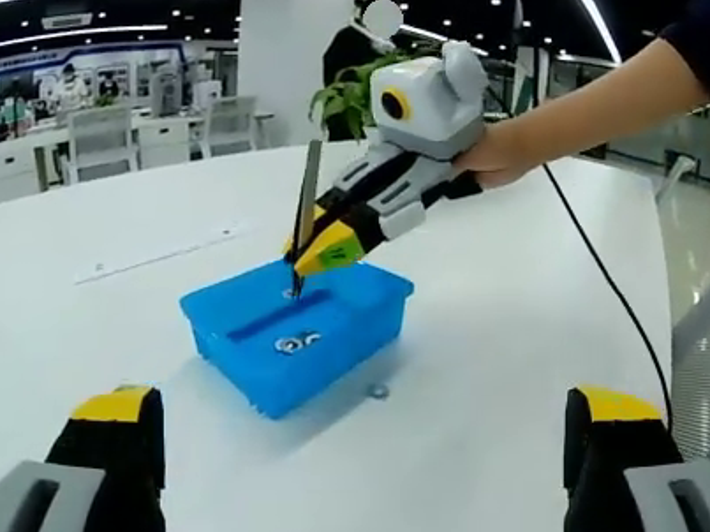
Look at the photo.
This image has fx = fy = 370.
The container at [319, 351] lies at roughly 25 cm from the camera.
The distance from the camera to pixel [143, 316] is 34 cm.
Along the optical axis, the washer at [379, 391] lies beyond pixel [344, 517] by 10 cm.
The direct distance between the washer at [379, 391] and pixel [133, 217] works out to 55 cm.
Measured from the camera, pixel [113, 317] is 33 cm away.
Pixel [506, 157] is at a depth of 28 cm.
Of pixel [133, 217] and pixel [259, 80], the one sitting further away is pixel [259, 80].
